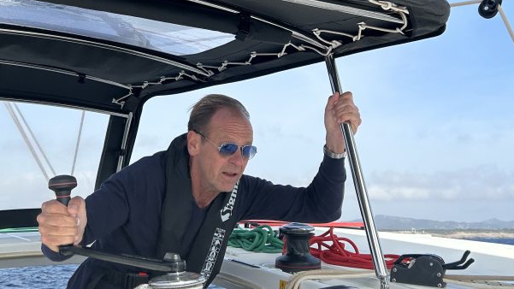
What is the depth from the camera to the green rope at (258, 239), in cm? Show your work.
Edges: (228, 240), (283, 243)
True span across the line of sight ≈ 30.4 cm
Span in the image = √((283 - 228)² + (243 - 240)²) = 55 px
Focal length ≈ 650 px
Depth = focal length · true span / span in the image = 650 · 30.4 / 55 = 359.3 cm
